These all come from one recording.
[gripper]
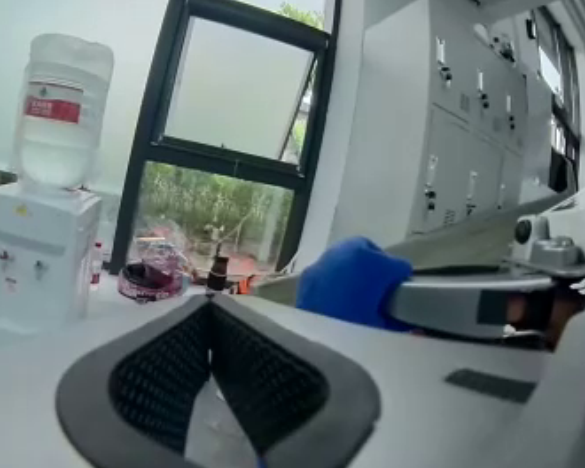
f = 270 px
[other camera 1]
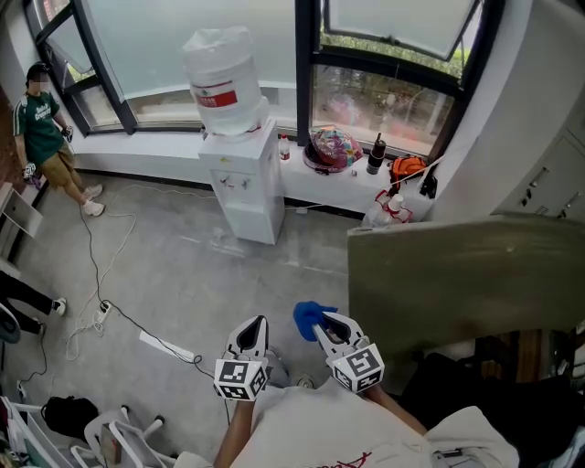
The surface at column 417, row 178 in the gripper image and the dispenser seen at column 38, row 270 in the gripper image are 119 centimeters apart.
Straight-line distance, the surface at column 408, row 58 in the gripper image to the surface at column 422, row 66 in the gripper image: 10 centimeters.
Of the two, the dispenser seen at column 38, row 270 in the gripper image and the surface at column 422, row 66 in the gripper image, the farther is the surface at column 422, row 66 in the gripper image.
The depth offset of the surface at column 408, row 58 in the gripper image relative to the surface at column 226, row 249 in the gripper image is -66 centimeters.
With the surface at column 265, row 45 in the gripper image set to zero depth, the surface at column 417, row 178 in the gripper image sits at -39 centimeters.
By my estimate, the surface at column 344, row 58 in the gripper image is 128 centimeters from the camera.
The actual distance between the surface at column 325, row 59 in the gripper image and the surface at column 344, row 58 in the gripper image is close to 13 centimeters.
